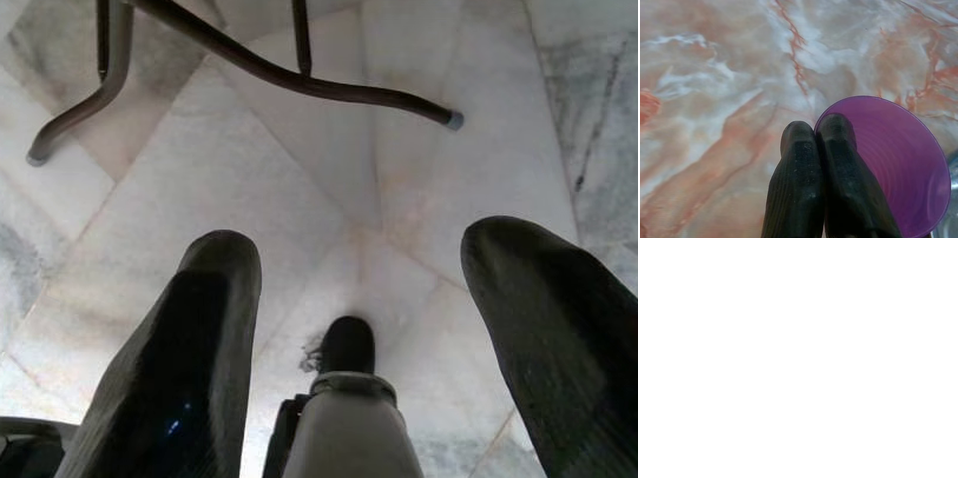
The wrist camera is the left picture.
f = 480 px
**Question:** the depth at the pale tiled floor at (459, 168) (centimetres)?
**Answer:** About 66.2 cm.

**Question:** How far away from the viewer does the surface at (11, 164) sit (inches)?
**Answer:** That's 28.6 in.

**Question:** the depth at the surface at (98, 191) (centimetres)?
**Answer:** It's about 70.7 cm away.

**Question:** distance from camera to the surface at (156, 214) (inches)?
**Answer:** I'd estimate 27.3 in.

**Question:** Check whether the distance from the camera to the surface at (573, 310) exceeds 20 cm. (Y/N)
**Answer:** N

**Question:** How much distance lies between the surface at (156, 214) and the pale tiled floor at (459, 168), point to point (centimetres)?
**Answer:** Straight line: 43.6 cm.

